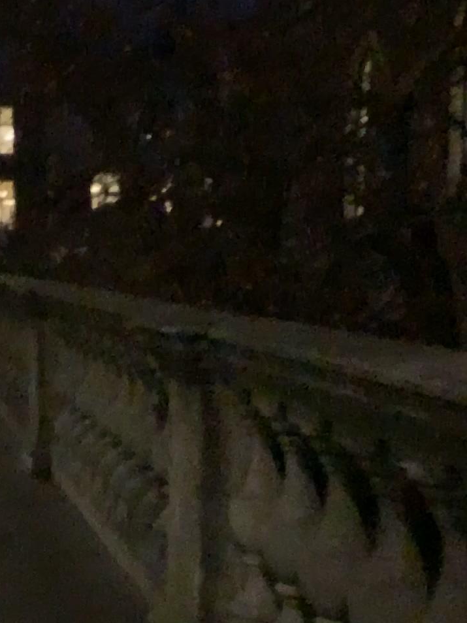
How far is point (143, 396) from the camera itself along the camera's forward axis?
4.07m

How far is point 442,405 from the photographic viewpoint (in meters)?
1.58

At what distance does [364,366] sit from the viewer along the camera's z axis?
5.97 feet

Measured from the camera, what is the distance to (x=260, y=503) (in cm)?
266

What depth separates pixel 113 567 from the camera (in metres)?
3.94

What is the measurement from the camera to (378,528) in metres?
2.15

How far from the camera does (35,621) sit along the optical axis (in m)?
3.43
